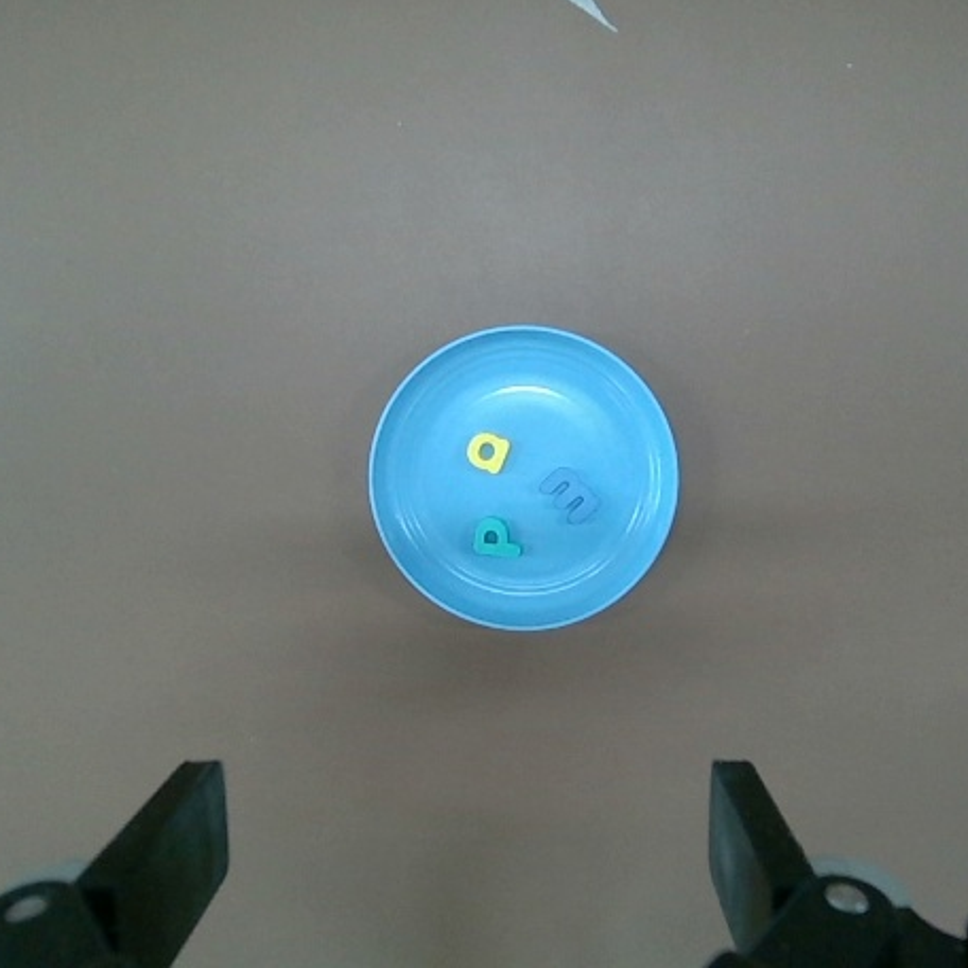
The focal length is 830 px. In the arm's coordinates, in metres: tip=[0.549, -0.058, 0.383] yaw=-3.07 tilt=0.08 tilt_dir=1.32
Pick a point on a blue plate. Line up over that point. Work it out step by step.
Blue plate: at (523, 457)
Spot straight below the gripper: (522, 463)
Error right in the picture ≈ 0.000 m
Error up in the picture ≈ 0.004 m
Picture right, in the arm's axes = (cos(yaw), sin(yaw)) = (cos(-3.07), sin(-3.07)) = (-0.997, -0.072)
Picture up, in the arm's axes = (-sin(yaw), cos(yaw)) = (0.072, -0.997)
Move = error right × picture right + error up × picture up = 0.000 × (-0.997, -0.072) + 0.004 × (0.072, -0.997) = (0.000, -0.004) m
Goal = tip + move = (0.549, -0.058) + (0.000, -0.004) = (0.549, -0.062) m
Length of the move = √(0.000² + (-0.004)²) = 0.004 m
Lined up before the move (within 0.02 m)? 0.004 < 0.02, so yes
